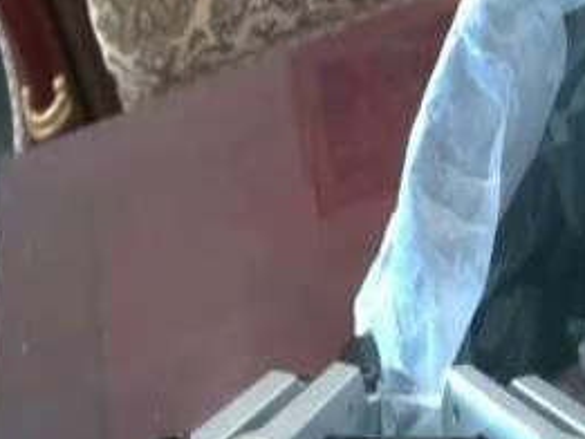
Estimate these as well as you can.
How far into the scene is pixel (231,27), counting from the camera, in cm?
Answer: 124.7
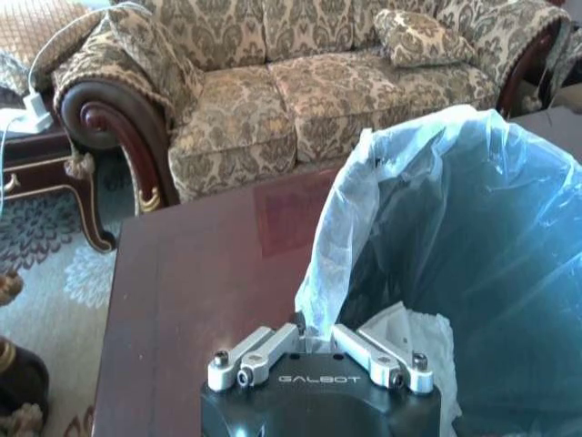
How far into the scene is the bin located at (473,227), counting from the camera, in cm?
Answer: 29.4
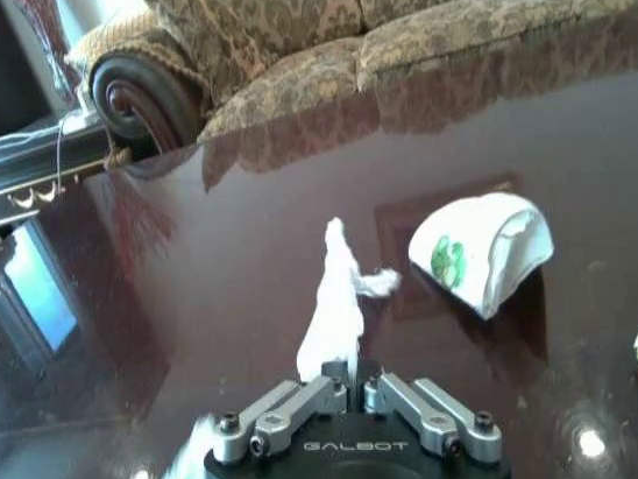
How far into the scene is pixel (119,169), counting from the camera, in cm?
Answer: 80.8
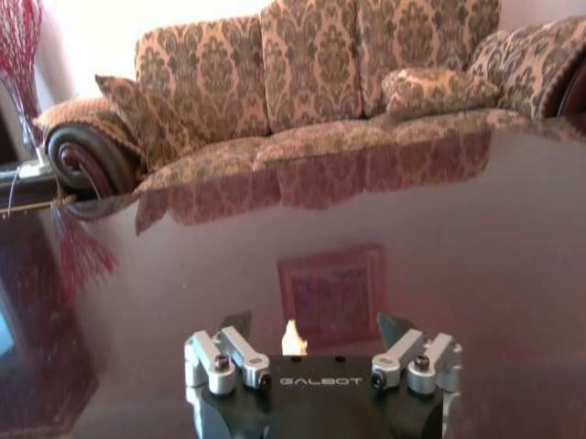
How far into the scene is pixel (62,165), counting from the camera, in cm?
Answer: 121.2
